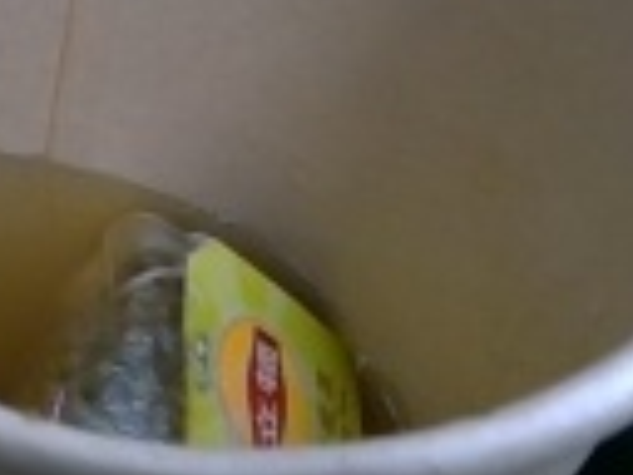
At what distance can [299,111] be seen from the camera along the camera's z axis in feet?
0.399

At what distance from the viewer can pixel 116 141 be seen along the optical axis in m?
0.125

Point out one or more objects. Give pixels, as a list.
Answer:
- used tea bag (131,348)
- paper cup (244,254)
- yellow tag (264,363)

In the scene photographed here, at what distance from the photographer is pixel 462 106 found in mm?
102

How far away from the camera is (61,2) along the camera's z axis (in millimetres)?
104

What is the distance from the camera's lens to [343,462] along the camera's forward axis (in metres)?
0.048

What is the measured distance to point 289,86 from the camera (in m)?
0.118

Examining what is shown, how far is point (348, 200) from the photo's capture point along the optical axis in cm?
12.7
